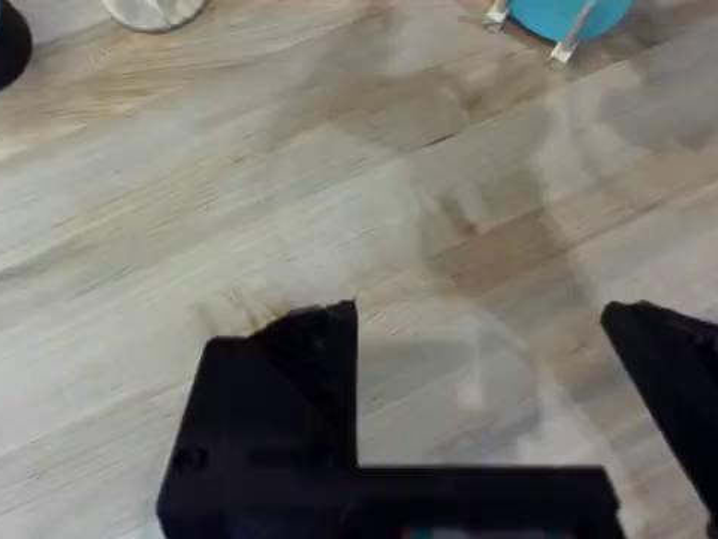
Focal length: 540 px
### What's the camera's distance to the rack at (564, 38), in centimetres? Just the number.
47.7

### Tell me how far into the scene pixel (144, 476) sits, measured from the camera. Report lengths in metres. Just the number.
0.408

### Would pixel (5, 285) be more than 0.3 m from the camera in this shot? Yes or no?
Yes.

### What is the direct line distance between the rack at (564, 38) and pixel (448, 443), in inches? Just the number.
14.1

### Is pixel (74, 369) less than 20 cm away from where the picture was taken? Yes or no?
No.

